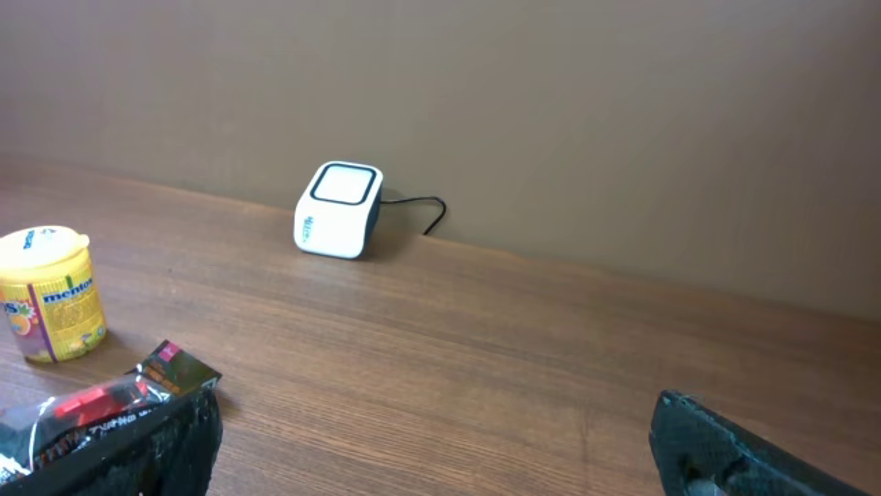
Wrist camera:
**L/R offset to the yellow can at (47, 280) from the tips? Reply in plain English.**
The arm's lateral step to align the jaws with the yellow can at (47, 280) is 11.0 in left.

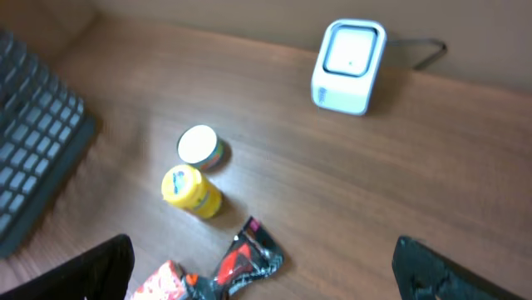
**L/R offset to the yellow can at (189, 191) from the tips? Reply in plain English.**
The arm's lateral step to align the jaws with the yellow can at (189, 191) is 3.8 in left.

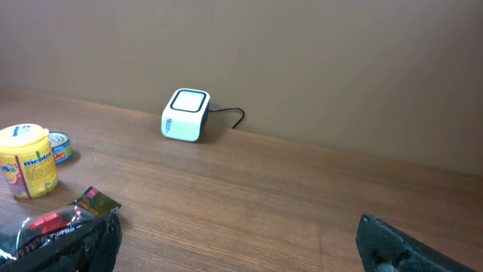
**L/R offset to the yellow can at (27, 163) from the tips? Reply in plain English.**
The arm's lateral step to align the jaws with the yellow can at (27, 163) is 11.0 in left.

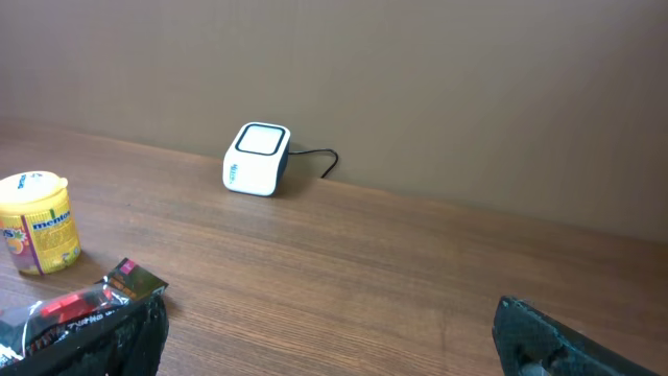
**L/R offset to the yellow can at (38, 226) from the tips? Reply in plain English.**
The arm's lateral step to align the jaws with the yellow can at (38, 226) is 11.0 in left.

